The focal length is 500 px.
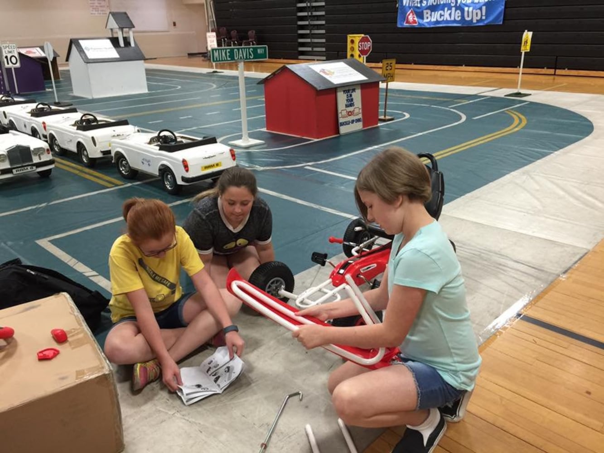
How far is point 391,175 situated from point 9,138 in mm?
6043

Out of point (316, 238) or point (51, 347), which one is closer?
point (51, 347)

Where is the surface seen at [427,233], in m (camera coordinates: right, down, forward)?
(0.48, 0.03, 1.90)

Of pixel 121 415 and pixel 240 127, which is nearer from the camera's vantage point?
pixel 121 415

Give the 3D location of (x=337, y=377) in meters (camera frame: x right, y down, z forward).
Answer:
(0.17, 0.70, 2.33)

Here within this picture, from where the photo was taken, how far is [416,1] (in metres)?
16.6

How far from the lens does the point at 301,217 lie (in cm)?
493

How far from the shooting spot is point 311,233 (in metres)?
4.53

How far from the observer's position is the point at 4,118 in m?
8.88

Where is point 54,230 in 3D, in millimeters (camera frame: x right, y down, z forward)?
(-2367, 41, 4758)

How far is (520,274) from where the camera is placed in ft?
12.0

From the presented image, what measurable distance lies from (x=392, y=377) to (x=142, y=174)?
17.7 feet

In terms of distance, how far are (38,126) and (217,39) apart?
17556 mm

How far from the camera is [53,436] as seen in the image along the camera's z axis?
1.98 meters

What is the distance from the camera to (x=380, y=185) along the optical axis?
6.12ft

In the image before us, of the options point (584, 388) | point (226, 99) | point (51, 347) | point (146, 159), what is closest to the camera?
point (51, 347)

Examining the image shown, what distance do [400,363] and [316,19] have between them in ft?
66.4

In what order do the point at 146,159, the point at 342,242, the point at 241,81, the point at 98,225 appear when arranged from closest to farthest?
the point at 342,242 → the point at 98,225 → the point at 146,159 → the point at 241,81

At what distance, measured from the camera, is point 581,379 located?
2.60m

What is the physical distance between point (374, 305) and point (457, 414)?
1.98 ft

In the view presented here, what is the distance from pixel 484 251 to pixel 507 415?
74.3 inches

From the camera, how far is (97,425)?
2.09 m

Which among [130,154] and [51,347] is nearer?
[51,347]
